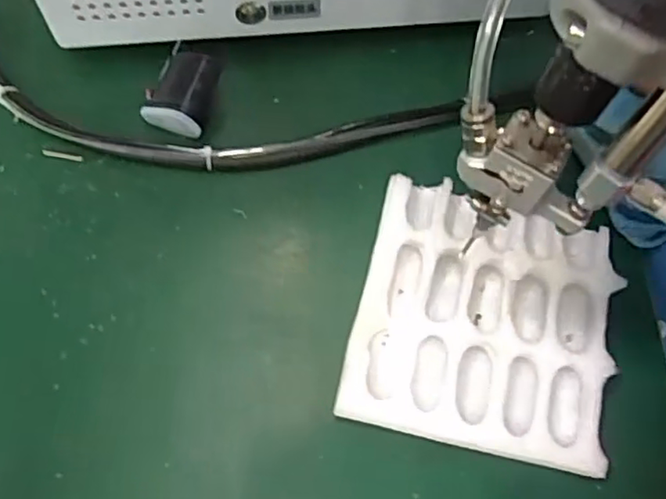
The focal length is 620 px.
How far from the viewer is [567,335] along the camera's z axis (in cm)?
32.5

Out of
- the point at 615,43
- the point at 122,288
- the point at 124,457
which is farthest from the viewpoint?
the point at 122,288

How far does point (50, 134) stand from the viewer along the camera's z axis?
0.36 meters

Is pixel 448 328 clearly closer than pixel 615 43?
No

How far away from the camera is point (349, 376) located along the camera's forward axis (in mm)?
301

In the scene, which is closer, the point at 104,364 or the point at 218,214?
the point at 104,364

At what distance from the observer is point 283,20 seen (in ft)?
1.20

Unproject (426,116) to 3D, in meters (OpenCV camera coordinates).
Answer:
(0.055, -0.078, 0.364)

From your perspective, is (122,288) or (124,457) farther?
(122,288)

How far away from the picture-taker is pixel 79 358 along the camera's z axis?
1.024 ft

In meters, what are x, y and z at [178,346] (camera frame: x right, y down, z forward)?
(-0.078, 0.049, 0.318)

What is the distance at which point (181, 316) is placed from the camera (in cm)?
32.4

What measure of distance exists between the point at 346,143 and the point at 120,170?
0.419ft

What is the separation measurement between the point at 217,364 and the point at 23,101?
0.620ft

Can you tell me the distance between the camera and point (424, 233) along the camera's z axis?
326 mm

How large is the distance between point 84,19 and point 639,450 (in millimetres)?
369

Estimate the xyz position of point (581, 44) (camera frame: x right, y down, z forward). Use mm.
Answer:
(63, -52, 157)

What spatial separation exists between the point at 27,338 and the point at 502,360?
0.772 ft

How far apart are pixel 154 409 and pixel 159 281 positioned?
0.07m

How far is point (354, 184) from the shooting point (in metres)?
0.35

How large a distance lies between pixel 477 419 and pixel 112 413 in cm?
17.6

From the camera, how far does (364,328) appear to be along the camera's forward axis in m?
0.32

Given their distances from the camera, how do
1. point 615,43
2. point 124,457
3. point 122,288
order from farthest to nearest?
point 122,288 > point 124,457 > point 615,43
